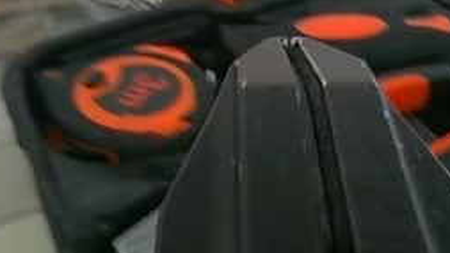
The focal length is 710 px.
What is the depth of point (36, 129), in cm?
23.9
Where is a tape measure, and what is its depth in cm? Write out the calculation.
Pixel: (139, 100)
Edges: (55, 126), (211, 84)
Span in the image = √((211 − 55)² + (126 − 84)²) = 162 px
Physical span ≈ 5.9 cm
Distance from the camera = focal length × physical span ÷ span in the image = 710 × 5.9 ÷ 162 = 25.9 cm
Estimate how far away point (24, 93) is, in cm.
25.4
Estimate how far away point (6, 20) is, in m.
0.314
